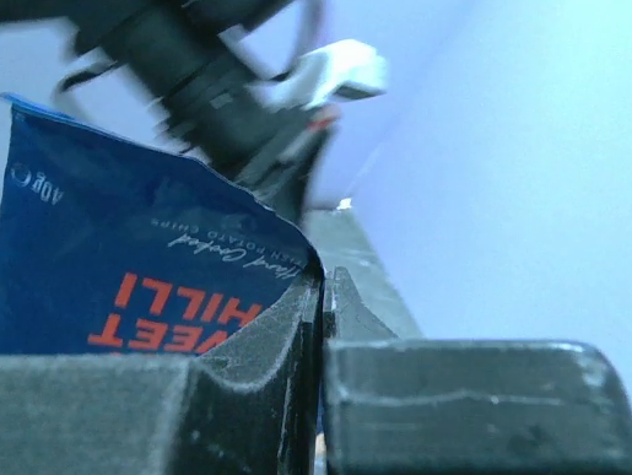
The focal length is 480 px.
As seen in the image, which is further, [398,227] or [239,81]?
[398,227]

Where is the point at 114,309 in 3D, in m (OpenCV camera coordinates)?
(-0.063, 0.023, 0.156)

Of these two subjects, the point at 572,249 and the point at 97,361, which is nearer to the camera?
the point at 97,361

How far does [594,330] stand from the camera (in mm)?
648

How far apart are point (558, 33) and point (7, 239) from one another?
28.69 inches

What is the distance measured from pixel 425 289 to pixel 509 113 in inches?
13.74

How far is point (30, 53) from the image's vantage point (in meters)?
0.56

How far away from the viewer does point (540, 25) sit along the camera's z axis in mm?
673

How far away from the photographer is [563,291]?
67.9 cm

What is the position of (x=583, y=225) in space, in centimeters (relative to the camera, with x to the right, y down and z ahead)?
(37.4, -1.7, 64.9)

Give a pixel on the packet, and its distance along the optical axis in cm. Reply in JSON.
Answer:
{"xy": [128, 257], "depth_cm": 14.9}

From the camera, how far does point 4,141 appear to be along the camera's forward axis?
0.64 metres

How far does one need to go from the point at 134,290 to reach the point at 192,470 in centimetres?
12.9

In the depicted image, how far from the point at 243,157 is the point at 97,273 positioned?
15.5cm

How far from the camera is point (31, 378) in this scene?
0.04m

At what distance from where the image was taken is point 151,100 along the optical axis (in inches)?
10.91

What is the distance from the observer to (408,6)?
73.3 cm

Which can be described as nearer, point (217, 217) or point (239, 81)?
point (217, 217)
